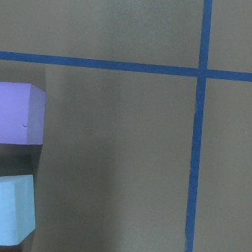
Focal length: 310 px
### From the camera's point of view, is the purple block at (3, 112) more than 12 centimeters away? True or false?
True.

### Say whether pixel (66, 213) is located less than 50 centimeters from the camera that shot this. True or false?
True.

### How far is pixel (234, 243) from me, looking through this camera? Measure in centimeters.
About 36 centimeters.

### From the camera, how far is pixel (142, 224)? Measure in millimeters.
About 357 millimeters.

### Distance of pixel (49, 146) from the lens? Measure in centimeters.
About 36 centimeters.

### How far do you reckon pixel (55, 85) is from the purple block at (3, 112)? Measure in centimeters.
About 8 centimeters.

